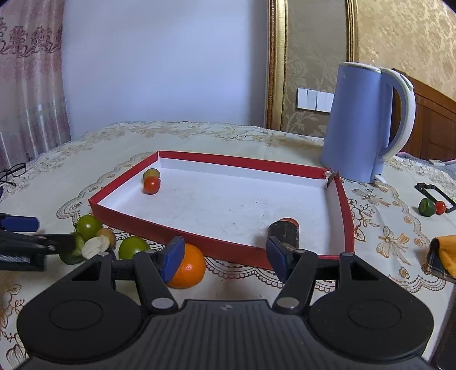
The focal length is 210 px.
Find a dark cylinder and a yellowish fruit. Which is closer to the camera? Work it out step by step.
Dark cylinder: at (282, 233), depth ≈ 19.3 cm
Yellowish fruit: at (151, 172), depth ≈ 32.4 cm
Compare the depths: 19.3 < 32.4
Closer to the camera: dark cylinder
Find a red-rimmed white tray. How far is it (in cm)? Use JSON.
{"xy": [219, 244], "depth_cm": 18.9}
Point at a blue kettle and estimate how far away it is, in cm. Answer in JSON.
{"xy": [362, 122], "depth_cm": 31.7}
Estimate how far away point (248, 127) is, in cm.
66.2
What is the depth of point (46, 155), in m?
0.511
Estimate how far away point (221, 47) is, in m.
0.818
